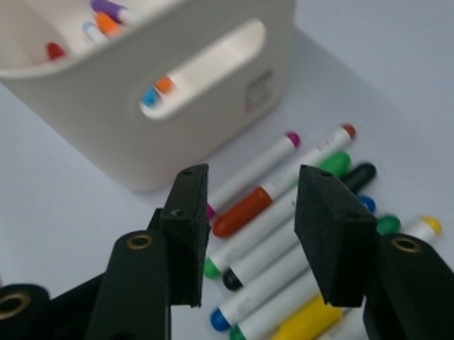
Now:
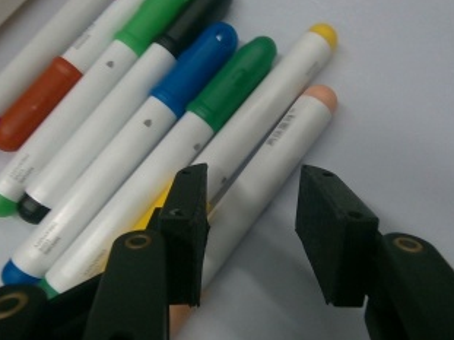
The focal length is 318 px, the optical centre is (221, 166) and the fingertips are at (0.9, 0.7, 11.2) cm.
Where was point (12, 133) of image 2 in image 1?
[225, 228]
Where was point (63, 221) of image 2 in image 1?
[250, 296]
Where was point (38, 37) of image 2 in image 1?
[247, 167]
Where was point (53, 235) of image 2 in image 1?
[245, 303]
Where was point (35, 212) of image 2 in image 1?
[233, 284]
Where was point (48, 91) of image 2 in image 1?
[251, 207]
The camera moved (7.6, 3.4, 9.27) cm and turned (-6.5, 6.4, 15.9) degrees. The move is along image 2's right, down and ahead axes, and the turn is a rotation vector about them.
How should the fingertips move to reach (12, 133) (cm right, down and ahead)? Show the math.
Same point in image 1: (225, 228)
Lens distortion: small
Without the rotation = (225, 228) rotated by (6.5, -6.4, -15.9) degrees = (202, 193)
Disparity in x = 202 - 12 = 190 px
Pixels from centre = 202 - 221 = -19 px
Depth = (focal length * move right - pixels from centre * move ahead) / disparity = (318 * 7.6 - (-19) * 9.27) / 190 = (2416.8 - (-176.13)) / 190 = 2592.93 / 190 = 13.6 cm
Right of the camera = (x - centre x) * depth / focal length = (12 - 221) * 13.6 / 318 = -8.9 cm
Down from the camera = (y - centre y) * depth / focal length = (133 - 166) * 13.6 / 318 = -1.4 cm
Offset = (right, down, depth) - fingertips = (-8.9, -1.4, 13.6) - (0.9, 0.7, 11.2) = (-9.8, -2.1, 2.4) cm
Would the fingertips close on that exact spot? no
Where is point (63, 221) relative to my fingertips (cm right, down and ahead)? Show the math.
Same point in image 1: (250, 296)
Lens distortion: small
Without the rotation = (250, 296) rotated by (6.5, -6.4, -15.9) degrees = (242, 248)
Disparity in x = 242 - 63 = 179 px
Pixels from centre = 242 - 221 = 21 px
Depth = (focal length * move right - pixels from centre * move ahead) / disparity = (318 * 7.6 - 21 * 9.27) / 179 = (2416.8 - 194.67) / 179 = 2222.13 / 179 = 12.4 cm
Right of the camera = (x - centre x) * depth / focal length = (63 - 221) * 12.4 / 318 = -6.2 cm
Down from the camera = (y - centre y) * depth / focal length = (221 - 166) * 12.4 / 318 = 2.1 cm
Offset = (right, down, depth) - fingertips = (-6.2, 2.1, 12.4) - (0.9, 0.7, 11.2) = (-7.1, 1.4, 1.2) cm
Would the fingertips close on that exact spot? no
